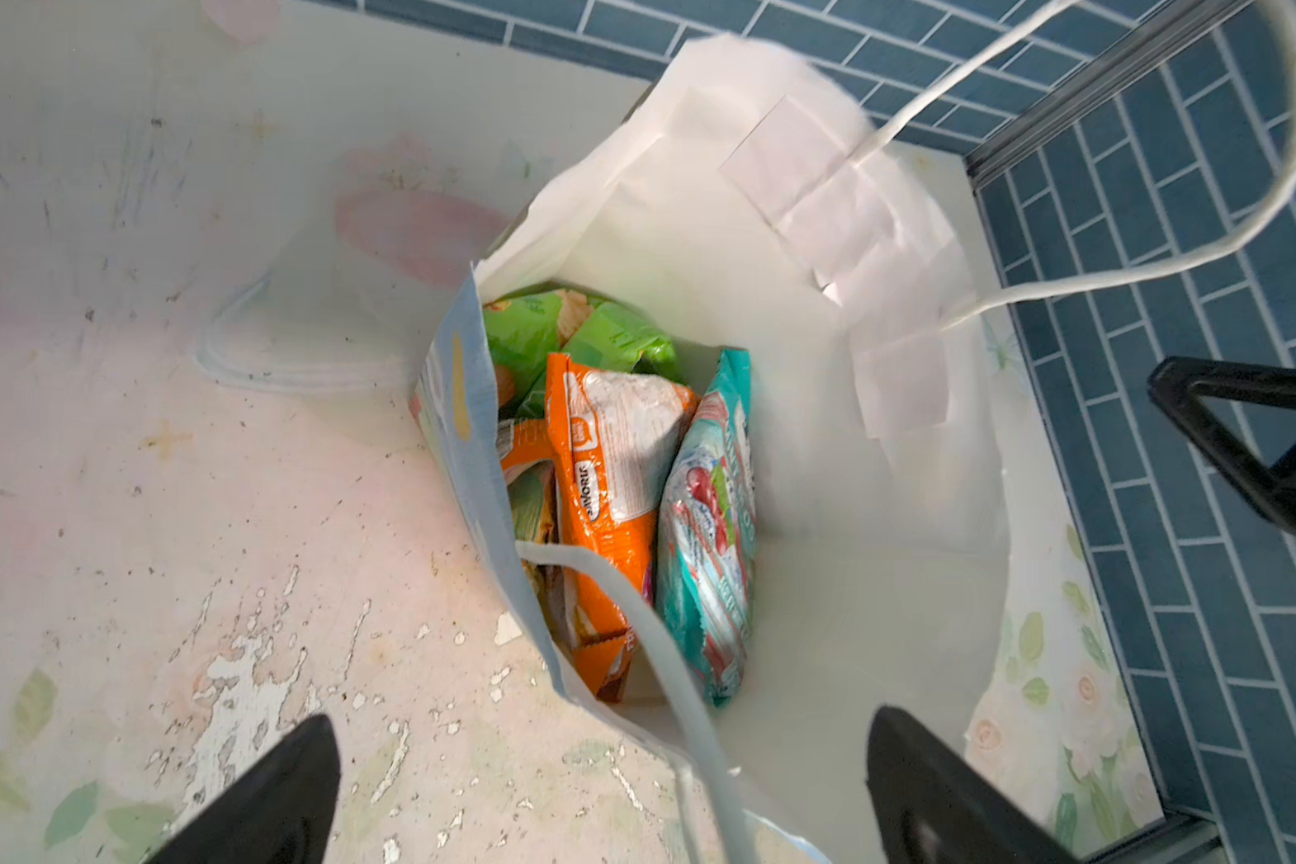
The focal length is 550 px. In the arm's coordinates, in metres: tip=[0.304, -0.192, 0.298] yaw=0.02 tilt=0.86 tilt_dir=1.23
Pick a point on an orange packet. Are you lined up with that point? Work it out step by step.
Orange packet: pixel (618, 418)
Where the gripper would land if it went straight down: (414, 650)
Error right in the image ≈ 0.050 m
Error up in the image ≈ 0.088 m
Image right, in the arm's axes = (cos(yaw), sin(yaw)) = (cos(0.02), sin(0.02)) = (1.000, 0.020)
Image up, in the arm's axes = (-sin(yaw), cos(yaw)) = (-0.020, 1.000)
Move = error right × image right + error up × image up = 0.050 × (1.000, 0.020) + 0.088 × (-0.020, 1.000) = (0.048, 0.089) m
New position = tip + move = (0.304, -0.192) + (0.048, 0.089) = (0.352, -0.103) m
Distance to move = √(0.048² + 0.089²) = 0.101 m
Lined up (within 0.02 m)? 0.101 ≥ 0.02, so no
